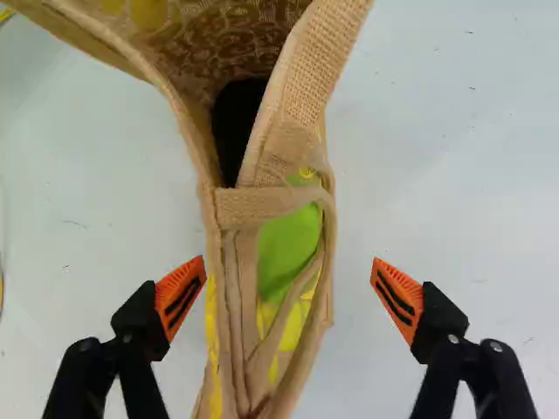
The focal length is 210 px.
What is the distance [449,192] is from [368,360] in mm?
350

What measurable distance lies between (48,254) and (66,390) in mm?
520

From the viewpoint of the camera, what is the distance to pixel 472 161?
14.00 inches

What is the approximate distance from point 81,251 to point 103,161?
7.40 inches

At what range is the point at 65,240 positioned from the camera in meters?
0.407

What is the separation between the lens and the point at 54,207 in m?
0.400

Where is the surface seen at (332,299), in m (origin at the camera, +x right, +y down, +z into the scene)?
(0.084, 0.154, 0.390)

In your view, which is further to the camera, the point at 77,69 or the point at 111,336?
the point at 111,336

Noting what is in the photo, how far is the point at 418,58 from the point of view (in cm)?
34.2

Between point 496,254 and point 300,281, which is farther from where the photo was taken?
point 496,254

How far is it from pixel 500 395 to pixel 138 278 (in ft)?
1.653

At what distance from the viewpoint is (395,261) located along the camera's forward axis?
15.00 inches

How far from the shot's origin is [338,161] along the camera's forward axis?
0.366 meters

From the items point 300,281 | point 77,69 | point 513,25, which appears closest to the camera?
point 300,281

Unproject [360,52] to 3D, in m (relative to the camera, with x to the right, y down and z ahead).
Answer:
(0.122, -0.275, 0.345)

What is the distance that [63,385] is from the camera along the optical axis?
8.1 cm

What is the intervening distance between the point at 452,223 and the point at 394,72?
280mm

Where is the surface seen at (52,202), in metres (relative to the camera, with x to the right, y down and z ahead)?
(-0.465, -0.030, 0.399)

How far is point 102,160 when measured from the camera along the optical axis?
0.385 m

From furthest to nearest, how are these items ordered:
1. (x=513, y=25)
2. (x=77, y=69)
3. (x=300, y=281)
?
1. (x=77, y=69)
2. (x=513, y=25)
3. (x=300, y=281)

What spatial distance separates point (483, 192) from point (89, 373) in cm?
52.4

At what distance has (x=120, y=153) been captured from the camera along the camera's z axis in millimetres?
382

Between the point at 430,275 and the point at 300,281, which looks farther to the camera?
the point at 430,275
